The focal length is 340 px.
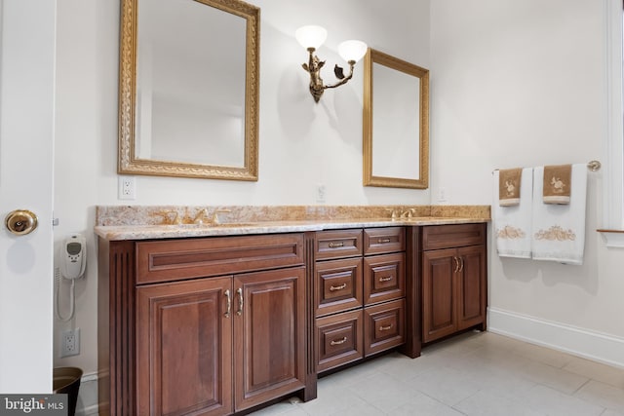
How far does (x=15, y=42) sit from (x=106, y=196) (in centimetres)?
100

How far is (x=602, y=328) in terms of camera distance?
2234mm

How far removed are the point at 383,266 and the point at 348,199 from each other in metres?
0.67

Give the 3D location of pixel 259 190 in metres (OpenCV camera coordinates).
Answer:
(-0.34, -0.11, 2.21)

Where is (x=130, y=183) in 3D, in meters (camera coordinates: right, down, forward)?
(-0.95, -0.13, 1.78)

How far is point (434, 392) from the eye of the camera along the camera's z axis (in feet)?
6.06

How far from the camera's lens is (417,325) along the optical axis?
2305 mm

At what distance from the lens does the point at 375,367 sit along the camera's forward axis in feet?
7.04

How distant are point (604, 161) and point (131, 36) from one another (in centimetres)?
292

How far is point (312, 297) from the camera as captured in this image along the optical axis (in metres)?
1.80

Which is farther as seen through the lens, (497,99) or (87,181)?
(497,99)

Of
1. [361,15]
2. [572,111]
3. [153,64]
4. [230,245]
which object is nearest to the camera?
[230,245]

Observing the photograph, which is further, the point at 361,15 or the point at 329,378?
the point at 361,15

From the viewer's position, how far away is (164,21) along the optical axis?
6.11 feet

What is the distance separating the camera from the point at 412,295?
2.28 m

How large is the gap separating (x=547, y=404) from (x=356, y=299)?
1082 mm

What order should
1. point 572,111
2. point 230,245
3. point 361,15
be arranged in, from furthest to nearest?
point 361,15, point 572,111, point 230,245

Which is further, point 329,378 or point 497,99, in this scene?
point 497,99

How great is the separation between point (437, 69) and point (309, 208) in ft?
6.39

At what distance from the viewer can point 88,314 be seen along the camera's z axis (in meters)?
1.67

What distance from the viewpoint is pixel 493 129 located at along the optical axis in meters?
2.81

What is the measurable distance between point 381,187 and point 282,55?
131cm

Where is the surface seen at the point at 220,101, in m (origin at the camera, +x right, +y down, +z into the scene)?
(-0.55, -0.64, 2.05)
